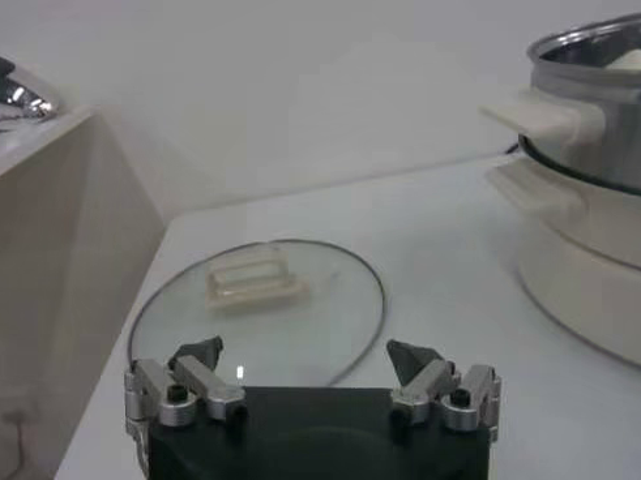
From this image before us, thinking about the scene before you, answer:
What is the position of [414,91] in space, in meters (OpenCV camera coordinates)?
(0.142, -0.226, 0.667)

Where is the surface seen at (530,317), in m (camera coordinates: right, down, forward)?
(0.193, 0.072, 0.409)

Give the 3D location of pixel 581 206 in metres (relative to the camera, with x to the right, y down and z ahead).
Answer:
(0.185, -0.024, 0.316)

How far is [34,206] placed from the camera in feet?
2.291

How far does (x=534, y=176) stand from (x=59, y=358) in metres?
0.945

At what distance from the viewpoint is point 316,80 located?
643mm

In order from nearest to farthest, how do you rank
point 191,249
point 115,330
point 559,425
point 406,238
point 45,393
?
point 559,425, point 406,238, point 191,249, point 115,330, point 45,393

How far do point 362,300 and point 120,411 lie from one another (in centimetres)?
25.7

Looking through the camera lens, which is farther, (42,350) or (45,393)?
(45,393)

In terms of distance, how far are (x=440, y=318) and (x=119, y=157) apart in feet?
1.797

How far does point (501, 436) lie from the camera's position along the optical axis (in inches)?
12.42

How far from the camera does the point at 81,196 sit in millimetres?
698

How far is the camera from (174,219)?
738mm

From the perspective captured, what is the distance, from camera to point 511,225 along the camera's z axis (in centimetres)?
54.5

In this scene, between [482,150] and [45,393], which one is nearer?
[482,150]

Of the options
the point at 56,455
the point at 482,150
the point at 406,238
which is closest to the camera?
the point at 406,238

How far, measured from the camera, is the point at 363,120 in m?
0.681

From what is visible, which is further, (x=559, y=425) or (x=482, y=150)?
(x=482, y=150)

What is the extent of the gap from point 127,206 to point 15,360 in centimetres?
47.4

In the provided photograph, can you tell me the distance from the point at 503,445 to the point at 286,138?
0.518 meters

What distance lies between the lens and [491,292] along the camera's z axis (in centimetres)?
44.6

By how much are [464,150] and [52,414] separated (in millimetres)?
1056

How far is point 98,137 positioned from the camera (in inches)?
25.67
